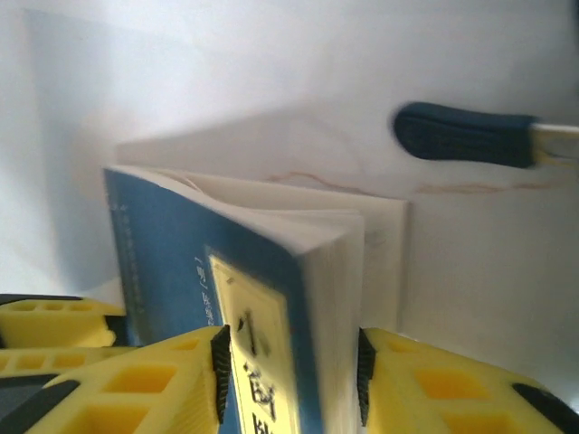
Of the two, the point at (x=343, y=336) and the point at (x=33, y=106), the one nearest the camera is the point at (x=343, y=336).
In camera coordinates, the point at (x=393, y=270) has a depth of 9.3 cm.
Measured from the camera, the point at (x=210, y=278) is 10.8 cm away.
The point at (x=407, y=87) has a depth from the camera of 8.0 cm.
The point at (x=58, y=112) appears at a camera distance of 17.6 cm.
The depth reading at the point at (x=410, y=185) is 8.6 cm.
